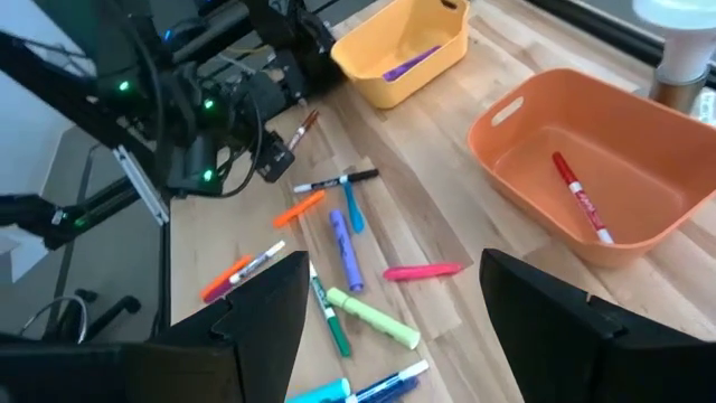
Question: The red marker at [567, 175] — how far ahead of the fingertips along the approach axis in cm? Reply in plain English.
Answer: Approx. 29 cm.

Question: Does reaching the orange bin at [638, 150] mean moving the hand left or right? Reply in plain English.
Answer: Right, no doubt.

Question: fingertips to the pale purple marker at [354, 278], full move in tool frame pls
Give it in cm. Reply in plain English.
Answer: 2 cm to the left, 18 cm down and 27 cm forward, gripper frame.

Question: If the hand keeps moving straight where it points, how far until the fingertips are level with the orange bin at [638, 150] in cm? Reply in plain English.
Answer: It's 27 cm.

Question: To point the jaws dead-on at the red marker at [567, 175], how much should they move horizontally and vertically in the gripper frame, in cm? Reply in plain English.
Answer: Aligning the claw with the red marker at [567, 175] in the gripper frame takes 21 cm to the right and 6 cm down.

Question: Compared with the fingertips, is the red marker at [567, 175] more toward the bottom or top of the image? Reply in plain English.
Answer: The red marker at [567, 175] is nearer the top of the image than the fingertips.

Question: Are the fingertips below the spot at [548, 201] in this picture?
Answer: Yes.

